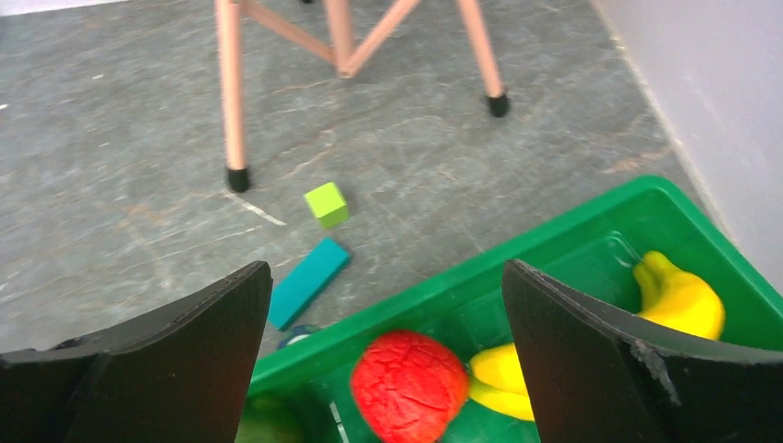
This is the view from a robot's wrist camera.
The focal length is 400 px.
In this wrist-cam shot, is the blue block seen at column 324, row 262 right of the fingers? no
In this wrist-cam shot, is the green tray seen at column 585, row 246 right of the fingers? yes
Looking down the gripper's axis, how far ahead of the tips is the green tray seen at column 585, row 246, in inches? about 3.8 in
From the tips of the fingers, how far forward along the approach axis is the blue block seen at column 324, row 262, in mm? about 86 mm
